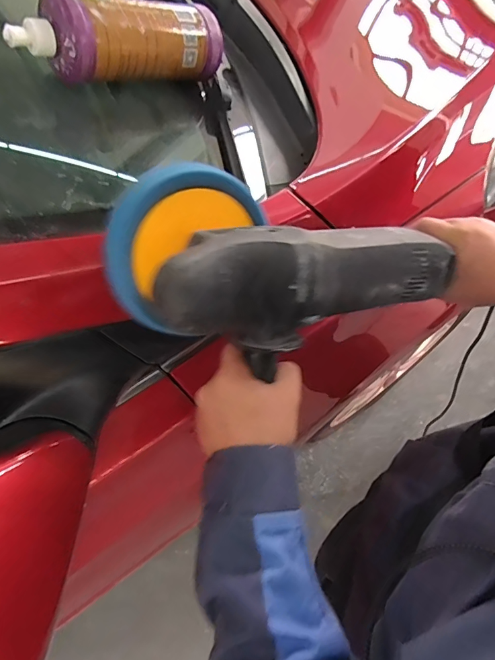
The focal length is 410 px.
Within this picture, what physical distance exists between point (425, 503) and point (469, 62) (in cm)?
121.4

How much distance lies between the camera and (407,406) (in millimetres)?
1272

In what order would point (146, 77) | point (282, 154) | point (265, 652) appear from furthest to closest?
1. point (282, 154)
2. point (146, 77)
3. point (265, 652)

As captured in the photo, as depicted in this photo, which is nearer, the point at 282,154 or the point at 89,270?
the point at 89,270

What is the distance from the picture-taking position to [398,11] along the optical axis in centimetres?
127.6

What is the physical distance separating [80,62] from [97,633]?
1.29 meters

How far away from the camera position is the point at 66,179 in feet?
1.30

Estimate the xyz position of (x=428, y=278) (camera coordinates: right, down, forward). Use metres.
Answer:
(0.168, -0.047, 0.371)

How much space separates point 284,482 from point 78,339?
0.21 m

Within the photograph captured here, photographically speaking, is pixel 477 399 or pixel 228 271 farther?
pixel 477 399

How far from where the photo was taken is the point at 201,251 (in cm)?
27.2

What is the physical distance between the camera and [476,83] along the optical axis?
38.28 inches

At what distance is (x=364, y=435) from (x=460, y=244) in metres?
0.98

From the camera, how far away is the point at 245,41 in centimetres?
67.4

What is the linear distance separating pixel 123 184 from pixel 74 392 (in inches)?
8.39

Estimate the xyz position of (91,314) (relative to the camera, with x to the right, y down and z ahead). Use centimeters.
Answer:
(-13.4, -1.3, 35.7)

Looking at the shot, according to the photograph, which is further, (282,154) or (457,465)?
(282,154)

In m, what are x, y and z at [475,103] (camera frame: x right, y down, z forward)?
(0.578, -0.575, 1.023)

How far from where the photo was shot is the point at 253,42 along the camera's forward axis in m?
0.66

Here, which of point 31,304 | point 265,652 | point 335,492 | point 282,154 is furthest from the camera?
point 335,492

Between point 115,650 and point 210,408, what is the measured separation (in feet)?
3.81

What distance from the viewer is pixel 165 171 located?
0.34m

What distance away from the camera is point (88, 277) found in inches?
13.74
